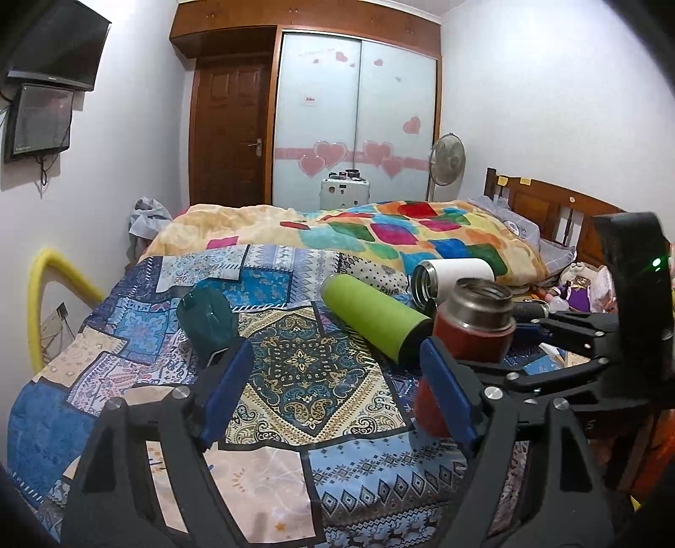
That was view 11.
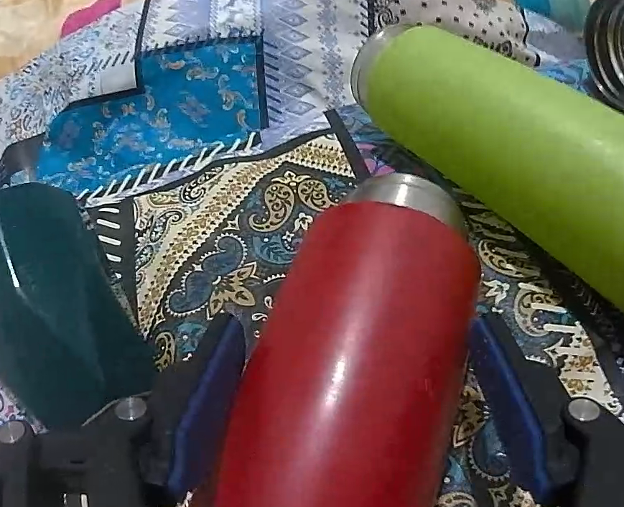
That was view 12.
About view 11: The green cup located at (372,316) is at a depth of 30.1 cm.
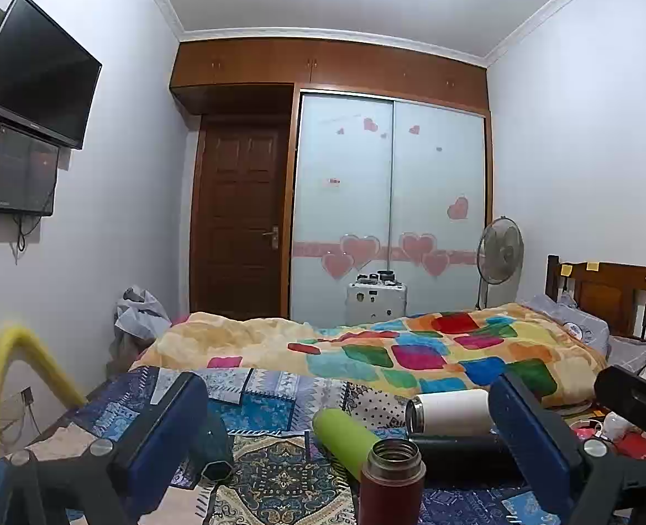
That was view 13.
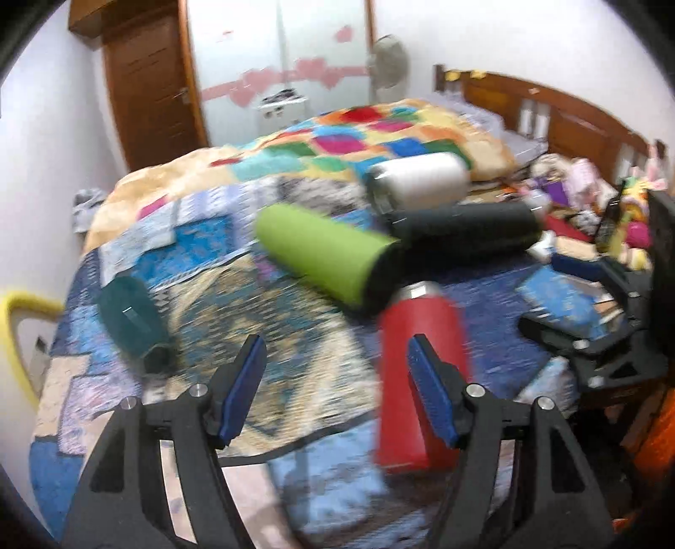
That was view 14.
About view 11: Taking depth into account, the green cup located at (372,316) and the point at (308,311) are 12.1 cm apart.
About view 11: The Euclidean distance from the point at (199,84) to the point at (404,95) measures 208.8 cm.
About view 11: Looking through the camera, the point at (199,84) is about 190.4 cm away.
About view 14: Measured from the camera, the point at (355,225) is 34.5 cm away.
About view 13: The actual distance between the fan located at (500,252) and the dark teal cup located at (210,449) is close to 194.9 cm.
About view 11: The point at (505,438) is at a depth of 5.2 cm.
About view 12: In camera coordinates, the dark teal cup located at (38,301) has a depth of 12.4 cm.
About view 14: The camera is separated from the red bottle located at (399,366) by 12.0 cm.
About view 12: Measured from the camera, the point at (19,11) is 44.6 cm away.
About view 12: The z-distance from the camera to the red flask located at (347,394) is 9.6 cm.
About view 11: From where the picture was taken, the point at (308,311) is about 38.8 cm away.
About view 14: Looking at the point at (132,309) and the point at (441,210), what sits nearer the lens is the point at (132,309).
